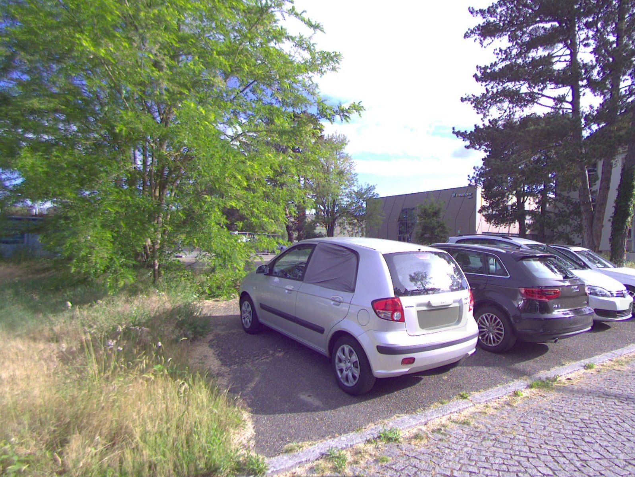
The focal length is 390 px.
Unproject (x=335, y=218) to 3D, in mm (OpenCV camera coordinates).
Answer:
(2320, -2484, 49434)

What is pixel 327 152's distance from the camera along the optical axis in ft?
31.9

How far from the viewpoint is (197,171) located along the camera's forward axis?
674 centimetres

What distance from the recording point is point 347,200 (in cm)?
4765

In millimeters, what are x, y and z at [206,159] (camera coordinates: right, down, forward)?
(-1679, -1146, 6055)

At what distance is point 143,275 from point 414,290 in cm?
694

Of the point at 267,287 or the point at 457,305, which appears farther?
the point at 267,287

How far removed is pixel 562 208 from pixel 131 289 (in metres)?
46.4

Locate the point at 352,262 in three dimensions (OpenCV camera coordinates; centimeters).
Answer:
(36, 23, 401)

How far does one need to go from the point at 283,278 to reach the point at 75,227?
2906 millimetres

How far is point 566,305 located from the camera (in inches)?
200

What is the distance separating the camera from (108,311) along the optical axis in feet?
21.2

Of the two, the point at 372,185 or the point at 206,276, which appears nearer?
the point at 206,276

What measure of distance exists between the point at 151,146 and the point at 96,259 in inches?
108

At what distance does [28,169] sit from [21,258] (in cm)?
803

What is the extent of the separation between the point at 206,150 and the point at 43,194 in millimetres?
2393

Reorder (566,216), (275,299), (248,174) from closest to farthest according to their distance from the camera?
(275,299) → (248,174) → (566,216)

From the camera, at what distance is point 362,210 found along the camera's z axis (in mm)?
46122

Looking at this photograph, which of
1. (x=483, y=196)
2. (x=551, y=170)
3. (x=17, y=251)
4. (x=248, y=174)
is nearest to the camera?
(x=248, y=174)

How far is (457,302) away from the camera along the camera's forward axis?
4.10 m

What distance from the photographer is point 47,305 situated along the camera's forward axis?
6.57 metres

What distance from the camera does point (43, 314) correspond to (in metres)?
6.24

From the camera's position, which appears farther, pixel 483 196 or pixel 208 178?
pixel 483 196
